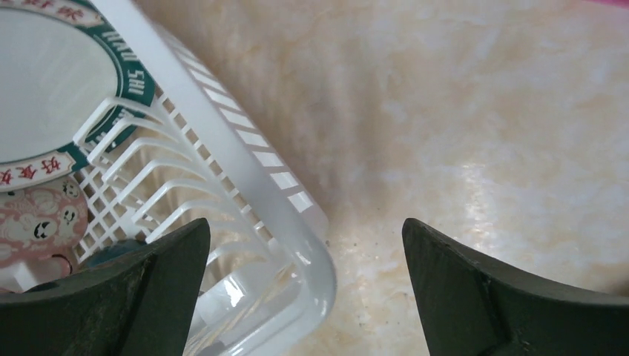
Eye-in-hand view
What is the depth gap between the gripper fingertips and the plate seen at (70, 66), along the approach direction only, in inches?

~5.8 in

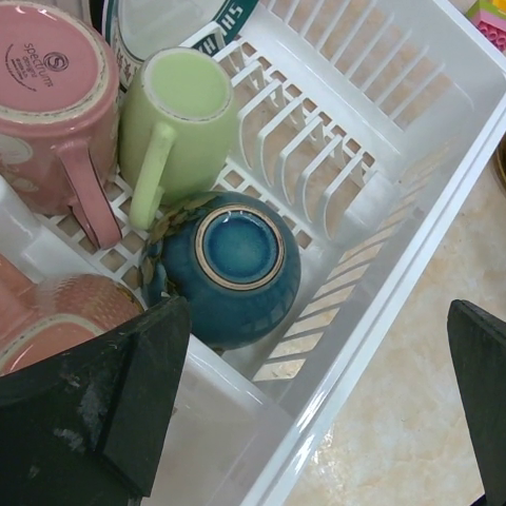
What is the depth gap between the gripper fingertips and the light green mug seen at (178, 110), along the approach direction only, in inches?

~6.5 in

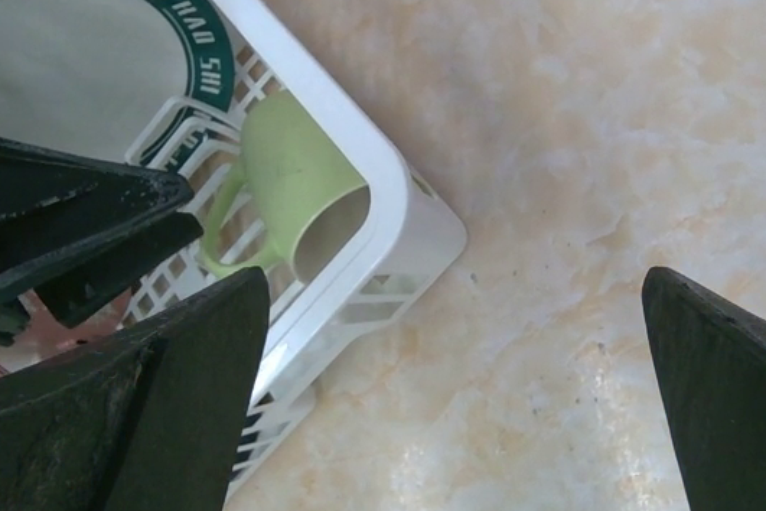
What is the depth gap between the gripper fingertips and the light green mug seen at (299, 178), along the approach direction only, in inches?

~5.1 in

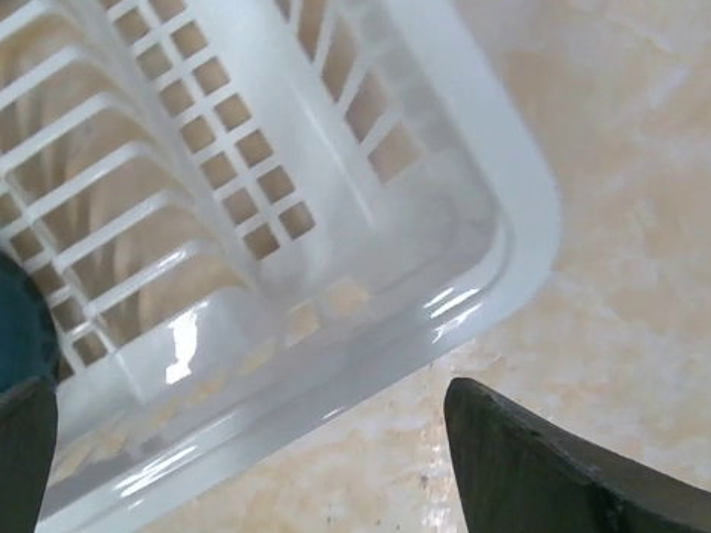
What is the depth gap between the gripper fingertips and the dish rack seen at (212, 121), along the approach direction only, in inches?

~7.3 in

